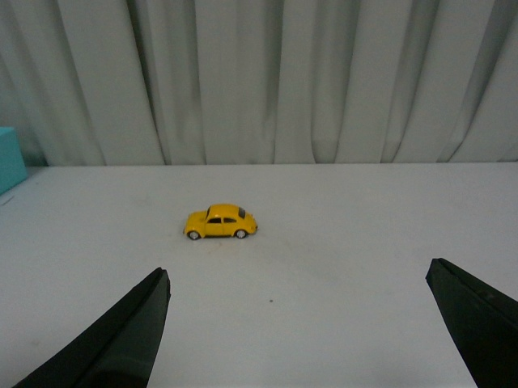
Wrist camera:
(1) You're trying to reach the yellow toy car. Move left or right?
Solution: left
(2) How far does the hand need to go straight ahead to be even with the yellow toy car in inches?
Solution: 12.8 in
